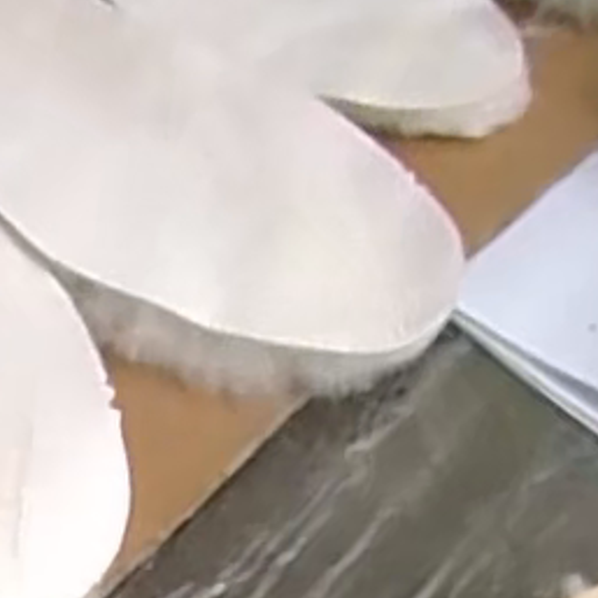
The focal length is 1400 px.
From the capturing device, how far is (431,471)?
1.172ft

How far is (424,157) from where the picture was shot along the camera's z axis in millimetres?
420

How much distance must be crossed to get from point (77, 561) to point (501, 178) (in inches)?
7.08

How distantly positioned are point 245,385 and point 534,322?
0.083 meters

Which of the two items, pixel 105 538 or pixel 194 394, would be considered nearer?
pixel 105 538

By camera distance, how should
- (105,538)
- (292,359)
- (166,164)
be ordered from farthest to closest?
(166,164), (292,359), (105,538)

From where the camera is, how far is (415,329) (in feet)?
1.140

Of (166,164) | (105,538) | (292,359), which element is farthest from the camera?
(166,164)

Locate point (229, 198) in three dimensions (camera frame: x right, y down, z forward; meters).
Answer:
(-0.019, -0.028, 0.387)

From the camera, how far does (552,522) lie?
0.346 metres

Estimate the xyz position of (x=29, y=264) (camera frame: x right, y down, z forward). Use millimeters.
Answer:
(-69, -9, 359)

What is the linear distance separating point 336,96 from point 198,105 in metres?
0.041

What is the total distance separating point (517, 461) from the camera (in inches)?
14.13

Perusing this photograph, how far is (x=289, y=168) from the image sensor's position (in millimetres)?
392

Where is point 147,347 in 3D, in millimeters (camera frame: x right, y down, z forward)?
(-38, 12, 354)

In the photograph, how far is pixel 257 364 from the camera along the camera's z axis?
34.9cm

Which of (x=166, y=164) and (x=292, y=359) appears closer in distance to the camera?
(x=292, y=359)

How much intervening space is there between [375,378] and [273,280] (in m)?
0.036

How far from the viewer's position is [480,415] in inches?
14.53

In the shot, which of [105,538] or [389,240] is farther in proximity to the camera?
[389,240]

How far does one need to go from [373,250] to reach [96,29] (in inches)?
5.04

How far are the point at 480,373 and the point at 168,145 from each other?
109 millimetres

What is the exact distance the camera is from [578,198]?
1.361ft
